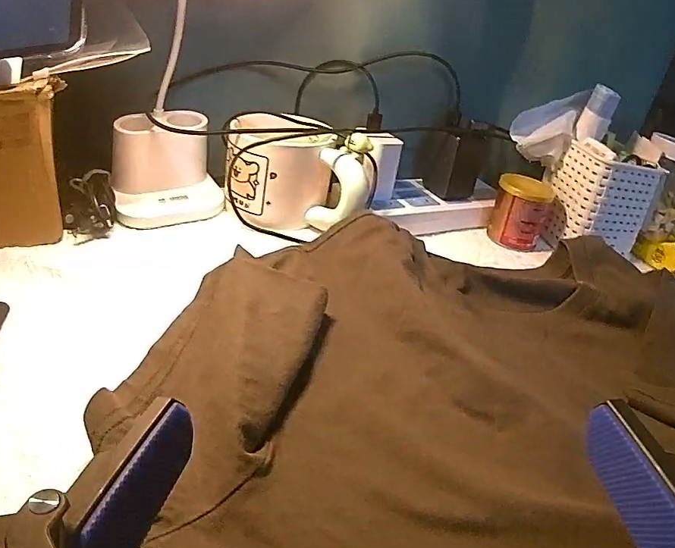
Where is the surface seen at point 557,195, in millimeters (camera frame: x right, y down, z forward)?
(225, -81, 436)

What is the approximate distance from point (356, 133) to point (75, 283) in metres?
0.248

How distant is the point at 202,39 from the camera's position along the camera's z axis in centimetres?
36.9

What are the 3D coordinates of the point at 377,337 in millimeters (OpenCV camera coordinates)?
(24, 39, 280)

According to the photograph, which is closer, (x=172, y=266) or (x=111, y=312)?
(x=111, y=312)

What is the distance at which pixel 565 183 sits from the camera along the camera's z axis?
1.383 ft

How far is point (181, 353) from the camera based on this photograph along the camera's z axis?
25.0 cm

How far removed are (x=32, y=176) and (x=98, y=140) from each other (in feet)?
0.377

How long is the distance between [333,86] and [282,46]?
61 millimetres

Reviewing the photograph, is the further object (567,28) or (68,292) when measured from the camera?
(567,28)

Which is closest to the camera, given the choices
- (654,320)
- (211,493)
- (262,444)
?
(211,493)

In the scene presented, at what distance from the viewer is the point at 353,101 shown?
0.408 metres

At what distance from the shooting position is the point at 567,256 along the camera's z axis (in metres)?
0.385

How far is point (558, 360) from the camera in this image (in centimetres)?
29.1

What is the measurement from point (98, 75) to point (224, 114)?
0.426 ft

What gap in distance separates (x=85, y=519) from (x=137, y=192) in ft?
1.200

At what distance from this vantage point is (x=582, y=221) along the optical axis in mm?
401

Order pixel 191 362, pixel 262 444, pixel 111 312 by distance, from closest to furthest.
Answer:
pixel 262 444 → pixel 191 362 → pixel 111 312

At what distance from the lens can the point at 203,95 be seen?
407mm

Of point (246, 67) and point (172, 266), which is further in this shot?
point (246, 67)

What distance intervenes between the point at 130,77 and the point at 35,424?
30.8 cm

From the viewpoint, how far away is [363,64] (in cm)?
38.5

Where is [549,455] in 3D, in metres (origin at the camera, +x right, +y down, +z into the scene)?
(0.113, 0.100, 0.219)
